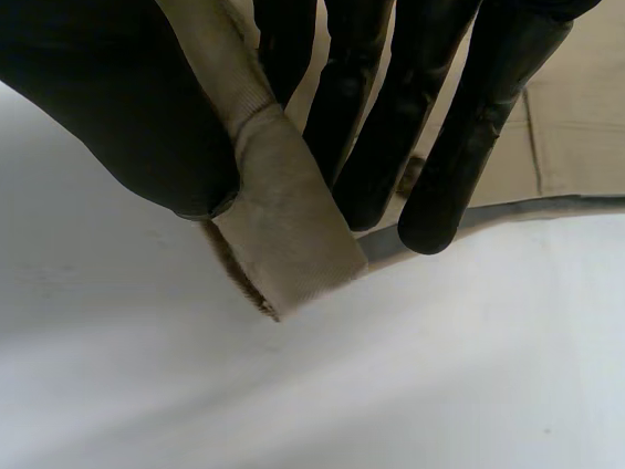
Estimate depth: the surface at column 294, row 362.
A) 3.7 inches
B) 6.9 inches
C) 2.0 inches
B
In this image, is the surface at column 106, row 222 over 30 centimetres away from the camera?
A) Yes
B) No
B
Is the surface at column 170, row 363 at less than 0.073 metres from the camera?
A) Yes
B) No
B
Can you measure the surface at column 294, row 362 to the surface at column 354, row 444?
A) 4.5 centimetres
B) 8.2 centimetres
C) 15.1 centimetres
A
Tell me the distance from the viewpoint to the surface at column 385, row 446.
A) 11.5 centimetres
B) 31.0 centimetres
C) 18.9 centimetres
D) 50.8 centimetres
C
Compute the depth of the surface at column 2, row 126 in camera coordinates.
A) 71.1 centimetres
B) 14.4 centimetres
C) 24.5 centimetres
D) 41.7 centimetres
B
